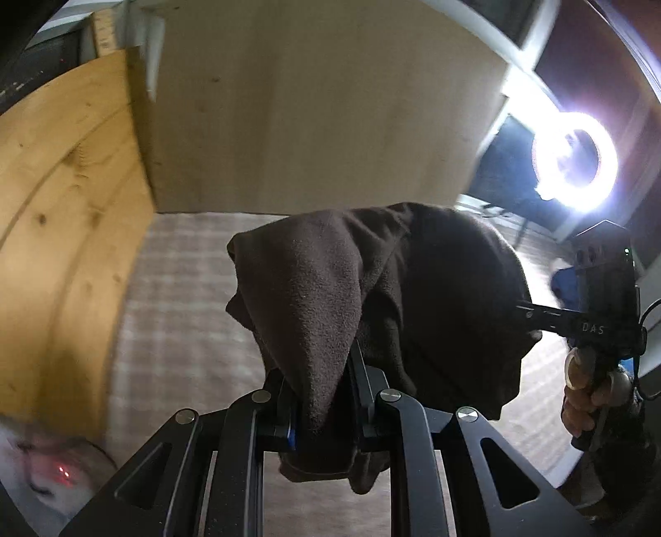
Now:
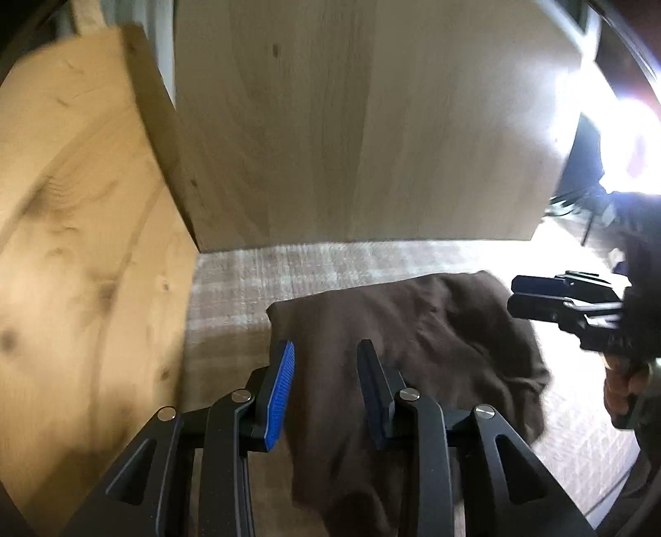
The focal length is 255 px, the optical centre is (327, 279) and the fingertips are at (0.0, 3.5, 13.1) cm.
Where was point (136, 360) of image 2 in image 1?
[102, 261]
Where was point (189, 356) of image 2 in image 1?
[135, 274]
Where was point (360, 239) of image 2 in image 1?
[266, 212]
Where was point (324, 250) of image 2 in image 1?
[237, 217]
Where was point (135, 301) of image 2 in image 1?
[110, 227]
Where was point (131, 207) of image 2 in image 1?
[118, 172]
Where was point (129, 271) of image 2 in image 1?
[111, 209]
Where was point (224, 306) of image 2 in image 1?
[164, 245]
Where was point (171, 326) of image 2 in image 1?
[128, 250]
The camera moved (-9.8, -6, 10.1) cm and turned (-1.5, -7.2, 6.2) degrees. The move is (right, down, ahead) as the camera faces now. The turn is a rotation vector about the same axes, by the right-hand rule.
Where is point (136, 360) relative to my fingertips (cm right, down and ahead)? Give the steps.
Match in image 1: (102, 261)
Lens distortion: too large to triangulate
Depth by eye ≈ 14.3 cm
Right of the camera ≈ -14.3 cm
Down from the camera ≈ 6.0 cm
From the fingertips = (right, down, depth) - fingertips = (-14.3, 6.0, 14.3) - (0.0, 3.5, 13.1) = (-14.3, 2.5, 1.2) cm
Between the fingers? no
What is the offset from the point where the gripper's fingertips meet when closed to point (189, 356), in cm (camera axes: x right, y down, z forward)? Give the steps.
Match in image 1: (135, 274)
Lens distortion: too large to triangulate
Depth by eye ≈ 21.4 cm
Right of the camera ≈ -13.6 cm
Down from the camera ≈ 7.5 cm
From the fingertips = (right, down, depth) - fingertips = (-13.6, 7.5, 21.4) - (0.0, 3.5, 13.1) = (-13.6, 4.0, 8.3) cm
Between the fingers? no
